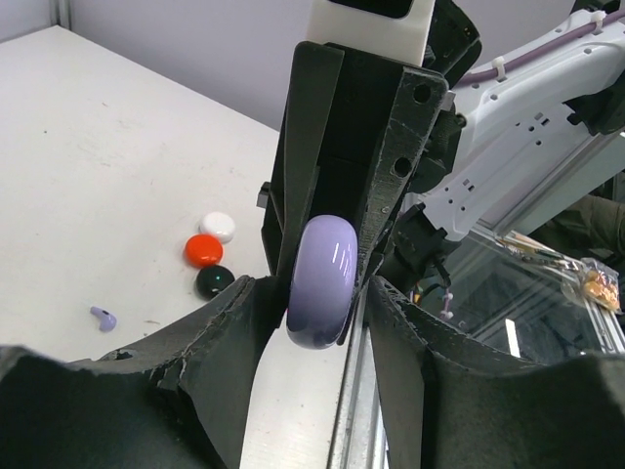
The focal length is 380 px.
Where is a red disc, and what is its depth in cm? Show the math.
Location: (202, 249)
Opposite edges: (185, 251), (222, 251)
Apparent size = 222 − 185 = 37 px
True size ≈ 4.7 cm
Depth = focal length × true size / apparent size = 380 × 4.7 / 37 = 48.3 cm
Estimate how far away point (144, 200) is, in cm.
53.5
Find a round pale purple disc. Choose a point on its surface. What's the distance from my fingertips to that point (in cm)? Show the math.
Where the fingertips would meet: pixel (313, 284), depth ≈ 14.9 cm
Round pale purple disc: pixel (324, 271), depth ≈ 12.6 cm
Forward = object depth − fingertip depth = 12.6 − 14.9 = -2.3 cm
Right of the fingertips ≈ 0.4 cm
Down from the fingertips ≈ -0.7 cm
Straight-line distance = √(forward² + right² + down²) = √((-2.3)² + 0.4² + (-0.7)²) = 2.4 cm
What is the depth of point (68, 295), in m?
0.411
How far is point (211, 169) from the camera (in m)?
0.631
